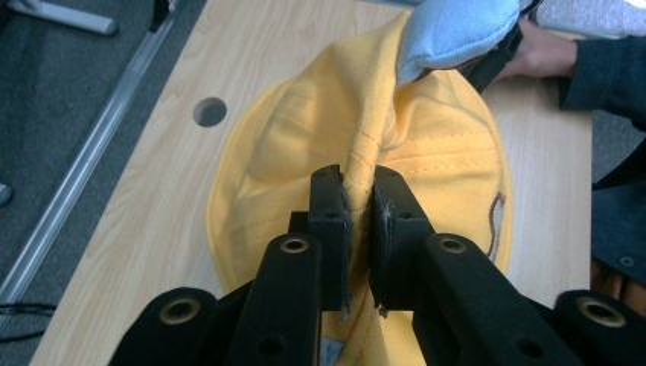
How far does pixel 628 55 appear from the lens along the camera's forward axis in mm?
388

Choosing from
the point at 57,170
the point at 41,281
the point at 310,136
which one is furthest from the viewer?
the point at 57,170

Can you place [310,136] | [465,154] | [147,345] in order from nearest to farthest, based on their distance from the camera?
[147,345]
[465,154]
[310,136]

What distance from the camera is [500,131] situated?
1.452 feet

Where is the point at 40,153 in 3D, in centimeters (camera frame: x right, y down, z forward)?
(-101.3, -10.8, 117.4)

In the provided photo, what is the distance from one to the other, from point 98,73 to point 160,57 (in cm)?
24.9

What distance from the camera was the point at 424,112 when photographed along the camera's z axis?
0.136 meters

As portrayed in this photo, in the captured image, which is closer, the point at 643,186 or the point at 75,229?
the point at 643,186

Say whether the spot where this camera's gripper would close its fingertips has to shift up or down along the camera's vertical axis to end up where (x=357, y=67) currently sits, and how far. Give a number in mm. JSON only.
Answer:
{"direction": "up", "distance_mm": 49}

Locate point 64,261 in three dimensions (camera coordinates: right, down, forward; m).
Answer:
(-0.818, 0.247, 1.038)

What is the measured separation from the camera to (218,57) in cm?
51.0

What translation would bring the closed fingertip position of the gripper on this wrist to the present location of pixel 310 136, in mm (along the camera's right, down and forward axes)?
(-16, -29, 39)

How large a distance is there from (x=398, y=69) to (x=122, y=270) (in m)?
0.436

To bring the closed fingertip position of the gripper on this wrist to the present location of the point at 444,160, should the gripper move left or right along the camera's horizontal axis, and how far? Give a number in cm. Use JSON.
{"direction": "right", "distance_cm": 3.8}

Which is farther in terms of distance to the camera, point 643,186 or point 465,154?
point 643,186

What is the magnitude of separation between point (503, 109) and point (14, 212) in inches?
57.24

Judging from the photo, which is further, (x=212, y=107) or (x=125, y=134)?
(x=125, y=134)

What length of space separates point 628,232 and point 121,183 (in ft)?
2.236

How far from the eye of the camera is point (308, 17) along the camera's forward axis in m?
0.525

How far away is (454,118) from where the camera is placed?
0.133m

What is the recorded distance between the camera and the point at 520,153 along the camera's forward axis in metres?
0.431

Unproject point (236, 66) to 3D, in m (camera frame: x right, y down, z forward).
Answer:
(-0.131, -0.178, 0.502)

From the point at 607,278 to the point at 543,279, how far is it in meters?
0.112

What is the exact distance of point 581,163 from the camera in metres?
0.422

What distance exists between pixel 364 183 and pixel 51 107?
1567mm

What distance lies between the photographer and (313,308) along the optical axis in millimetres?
56

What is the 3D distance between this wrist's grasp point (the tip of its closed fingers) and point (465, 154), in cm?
5.3
